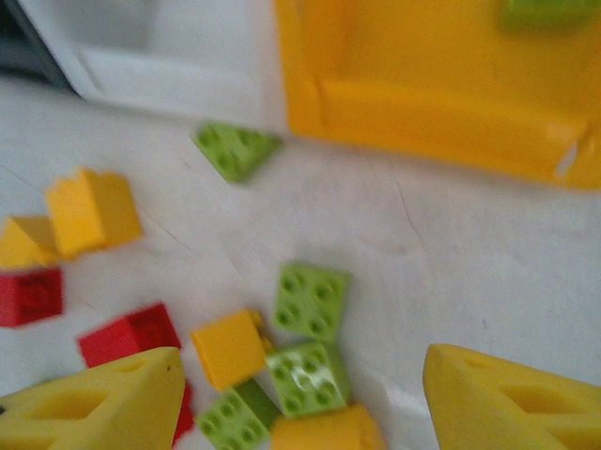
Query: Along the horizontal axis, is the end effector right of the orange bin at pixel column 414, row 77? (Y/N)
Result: N
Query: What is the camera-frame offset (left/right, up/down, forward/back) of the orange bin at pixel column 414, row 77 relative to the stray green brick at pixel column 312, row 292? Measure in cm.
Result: right: 5, up: 10, forward: 0
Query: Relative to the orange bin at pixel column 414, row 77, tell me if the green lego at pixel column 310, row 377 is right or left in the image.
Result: left
